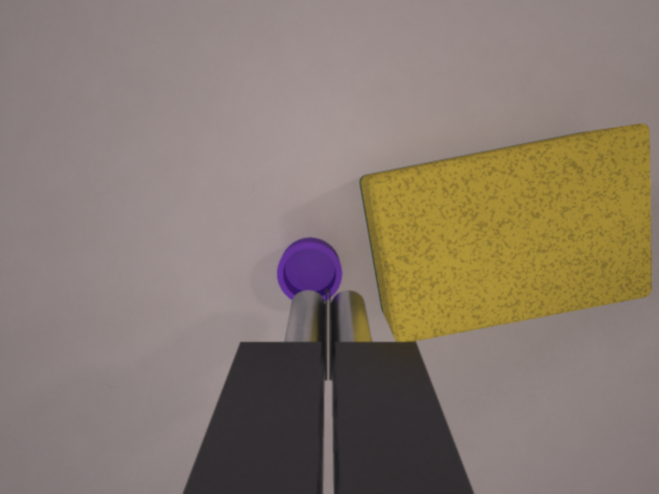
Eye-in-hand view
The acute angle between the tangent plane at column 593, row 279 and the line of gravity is 90 deg.
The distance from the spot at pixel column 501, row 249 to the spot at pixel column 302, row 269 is 0.091 m.
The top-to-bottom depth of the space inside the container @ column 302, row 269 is 0.011 m.
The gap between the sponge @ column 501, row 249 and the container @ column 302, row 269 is 0.016 m.
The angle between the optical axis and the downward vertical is 12 deg.
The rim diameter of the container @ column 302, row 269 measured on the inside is 0.025 m.
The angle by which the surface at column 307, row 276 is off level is 0 deg.
